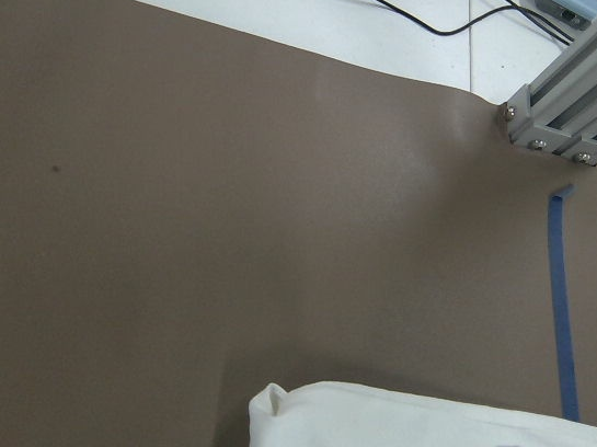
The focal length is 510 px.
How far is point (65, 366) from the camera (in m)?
0.21
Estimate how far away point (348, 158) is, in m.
0.29
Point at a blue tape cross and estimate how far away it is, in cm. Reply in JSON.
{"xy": [560, 299], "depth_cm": 28.7}
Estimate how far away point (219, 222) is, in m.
0.25
